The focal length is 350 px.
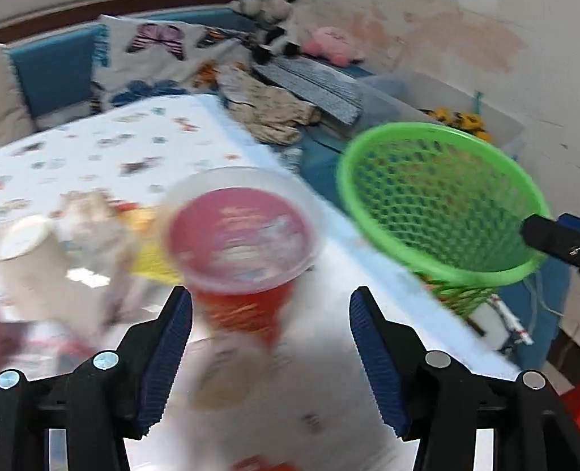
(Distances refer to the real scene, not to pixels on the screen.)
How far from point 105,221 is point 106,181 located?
12.7 cm

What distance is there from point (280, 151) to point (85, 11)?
1.039m

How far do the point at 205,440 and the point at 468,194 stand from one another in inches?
18.24

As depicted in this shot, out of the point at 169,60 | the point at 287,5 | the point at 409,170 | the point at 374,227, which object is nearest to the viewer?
the point at 374,227

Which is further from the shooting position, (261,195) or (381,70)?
(381,70)

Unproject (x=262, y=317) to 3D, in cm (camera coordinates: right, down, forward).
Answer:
(-1.5, 4.5, 18.6)

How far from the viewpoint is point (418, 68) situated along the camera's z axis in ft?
3.249

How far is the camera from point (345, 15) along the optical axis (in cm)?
110.5

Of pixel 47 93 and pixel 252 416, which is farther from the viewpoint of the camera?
pixel 47 93

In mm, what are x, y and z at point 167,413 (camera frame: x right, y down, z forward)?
(-78, 119, 198)

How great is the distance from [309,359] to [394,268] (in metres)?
0.119

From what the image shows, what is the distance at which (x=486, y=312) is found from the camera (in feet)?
2.086

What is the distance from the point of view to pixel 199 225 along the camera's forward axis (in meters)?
0.198

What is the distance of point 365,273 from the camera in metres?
0.304

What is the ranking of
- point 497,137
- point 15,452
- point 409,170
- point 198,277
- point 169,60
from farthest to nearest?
1. point 169,60
2. point 497,137
3. point 409,170
4. point 198,277
5. point 15,452

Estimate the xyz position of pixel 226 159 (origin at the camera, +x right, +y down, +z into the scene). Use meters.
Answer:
(-0.078, -0.092, 0.416)

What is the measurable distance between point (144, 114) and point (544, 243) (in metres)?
0.543

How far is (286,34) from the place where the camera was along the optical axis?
3.733ft

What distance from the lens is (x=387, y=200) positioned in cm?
51.6

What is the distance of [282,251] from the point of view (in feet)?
0.573

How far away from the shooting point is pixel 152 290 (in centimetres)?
21.0

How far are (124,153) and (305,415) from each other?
378 mm

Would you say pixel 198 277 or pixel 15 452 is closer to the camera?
pixel 15 452
